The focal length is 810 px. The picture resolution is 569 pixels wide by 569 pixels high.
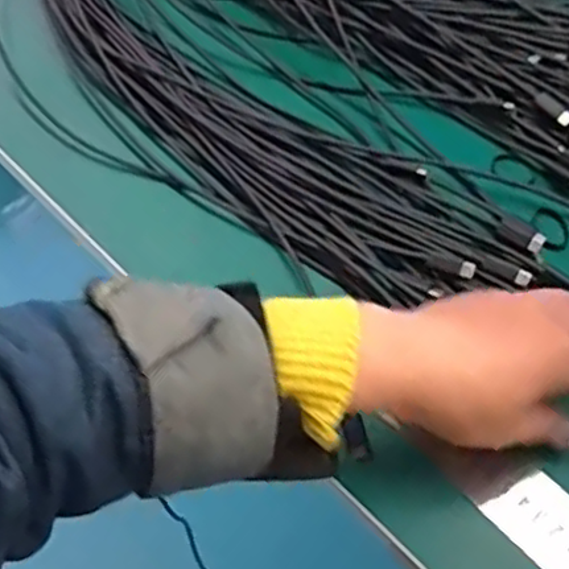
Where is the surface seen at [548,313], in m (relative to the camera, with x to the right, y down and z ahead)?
(0.120, 0.013, 0.371)

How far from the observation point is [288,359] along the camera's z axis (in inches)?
12.96

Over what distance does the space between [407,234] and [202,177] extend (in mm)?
142

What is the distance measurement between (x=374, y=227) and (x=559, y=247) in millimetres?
109

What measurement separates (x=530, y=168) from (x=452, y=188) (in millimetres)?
60

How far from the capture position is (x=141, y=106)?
1.893ft

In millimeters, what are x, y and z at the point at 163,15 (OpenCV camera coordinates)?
(-93, -205, 630)

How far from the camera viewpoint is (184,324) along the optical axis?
0.314 metres

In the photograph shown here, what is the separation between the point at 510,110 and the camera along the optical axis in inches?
21.16

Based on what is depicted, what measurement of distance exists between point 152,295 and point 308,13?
13.26 inches

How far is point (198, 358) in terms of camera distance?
12.21 inches

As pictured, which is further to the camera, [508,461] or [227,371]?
[508,461]

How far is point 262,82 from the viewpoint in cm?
59.0

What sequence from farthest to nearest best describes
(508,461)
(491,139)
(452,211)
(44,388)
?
(491,139) > (452,211) > (508,461) > (44,388)

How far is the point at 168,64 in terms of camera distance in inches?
23.27

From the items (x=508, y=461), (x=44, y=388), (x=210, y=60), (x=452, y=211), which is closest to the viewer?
(x=44, y=388)

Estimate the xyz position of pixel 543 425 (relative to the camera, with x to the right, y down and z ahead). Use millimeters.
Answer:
(122, 67, 379)

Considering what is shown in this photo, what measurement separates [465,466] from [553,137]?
23.2 centimetres

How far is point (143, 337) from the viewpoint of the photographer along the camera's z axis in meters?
0.309

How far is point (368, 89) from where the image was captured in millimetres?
563

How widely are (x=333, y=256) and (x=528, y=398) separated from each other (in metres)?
0.164

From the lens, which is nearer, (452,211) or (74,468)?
(74,468)
